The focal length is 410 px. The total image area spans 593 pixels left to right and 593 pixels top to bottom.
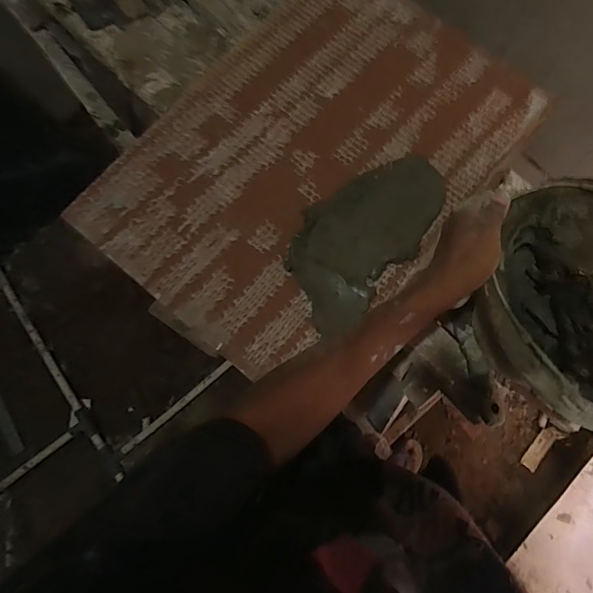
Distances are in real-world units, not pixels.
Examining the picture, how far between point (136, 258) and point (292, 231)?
0.691 feet

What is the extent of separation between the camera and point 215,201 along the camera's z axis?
0.590 meters

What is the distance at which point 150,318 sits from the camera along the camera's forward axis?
164.1 cm

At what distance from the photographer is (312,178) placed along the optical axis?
584 mm

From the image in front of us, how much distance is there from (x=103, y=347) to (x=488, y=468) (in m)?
1.429

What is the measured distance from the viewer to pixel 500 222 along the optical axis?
36.7 cm

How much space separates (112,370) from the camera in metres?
1.613

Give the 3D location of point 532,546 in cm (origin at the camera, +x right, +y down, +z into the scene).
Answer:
(71.8, 75.5, 120.7)

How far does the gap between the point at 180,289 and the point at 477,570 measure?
45.3 centimetres

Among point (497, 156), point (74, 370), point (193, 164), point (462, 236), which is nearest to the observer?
point (462, 236)

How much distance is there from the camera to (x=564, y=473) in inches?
50.51

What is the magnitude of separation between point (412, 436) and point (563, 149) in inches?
38.90

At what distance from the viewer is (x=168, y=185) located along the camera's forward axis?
61.7 centimetres

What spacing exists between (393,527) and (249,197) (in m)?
0.436

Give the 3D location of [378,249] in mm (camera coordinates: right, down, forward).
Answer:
(113, -66, 544)

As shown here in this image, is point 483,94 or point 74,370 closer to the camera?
point 483,94

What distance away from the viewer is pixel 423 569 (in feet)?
1.021

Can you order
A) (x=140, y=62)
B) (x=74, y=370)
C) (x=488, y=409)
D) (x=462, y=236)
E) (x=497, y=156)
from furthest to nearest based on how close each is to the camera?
1. (x=74, y=370)
2. (x=140, y=62)
3. (x=497, y=156)
4. (x=488, y=409)
5. (x=462, y=236)

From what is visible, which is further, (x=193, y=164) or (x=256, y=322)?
(x=193, y=164)

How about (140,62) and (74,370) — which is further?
(74,370)

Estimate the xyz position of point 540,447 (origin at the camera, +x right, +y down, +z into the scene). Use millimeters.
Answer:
(854, 524, 1363)

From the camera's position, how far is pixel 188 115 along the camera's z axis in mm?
619

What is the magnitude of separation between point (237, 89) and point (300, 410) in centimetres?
48.1
